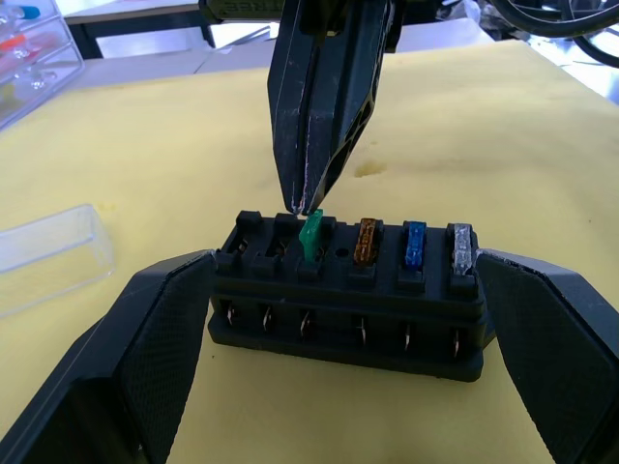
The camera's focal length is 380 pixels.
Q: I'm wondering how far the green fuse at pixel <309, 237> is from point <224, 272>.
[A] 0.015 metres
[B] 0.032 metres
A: B
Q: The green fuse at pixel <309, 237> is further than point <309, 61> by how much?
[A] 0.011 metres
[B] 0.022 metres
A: B
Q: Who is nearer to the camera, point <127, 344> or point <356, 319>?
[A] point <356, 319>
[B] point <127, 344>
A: B
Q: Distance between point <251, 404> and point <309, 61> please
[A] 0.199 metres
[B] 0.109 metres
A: B
